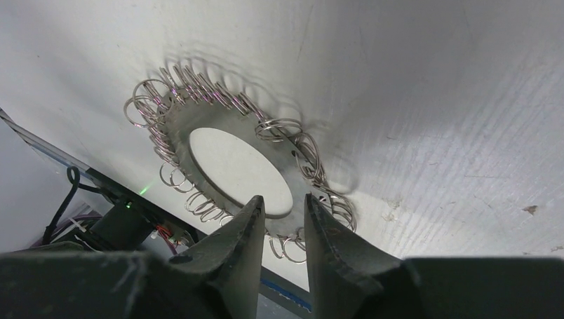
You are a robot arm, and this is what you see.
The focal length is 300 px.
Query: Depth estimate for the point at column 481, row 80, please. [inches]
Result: 4 inches
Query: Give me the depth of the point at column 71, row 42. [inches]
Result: 8 inches
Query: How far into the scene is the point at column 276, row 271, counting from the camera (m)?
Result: 0.33 metres
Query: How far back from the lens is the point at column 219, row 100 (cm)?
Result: 17 centimetres
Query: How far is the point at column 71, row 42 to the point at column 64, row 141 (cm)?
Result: 26 centimetres
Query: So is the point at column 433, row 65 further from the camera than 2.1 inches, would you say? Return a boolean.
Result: true
